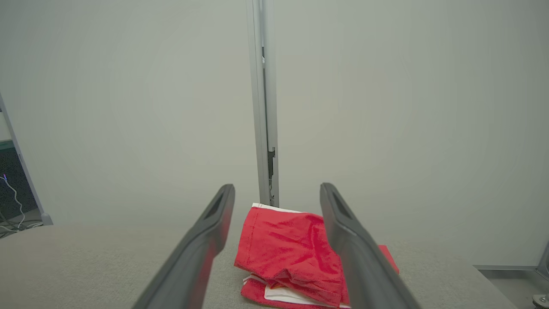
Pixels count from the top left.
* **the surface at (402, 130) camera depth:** 0.65 m
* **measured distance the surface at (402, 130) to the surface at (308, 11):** 0.46 m
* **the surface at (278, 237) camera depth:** 0.33 m
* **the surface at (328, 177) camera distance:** 0.72 m
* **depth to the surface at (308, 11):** 0.61 m
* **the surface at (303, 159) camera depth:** 0.72 m
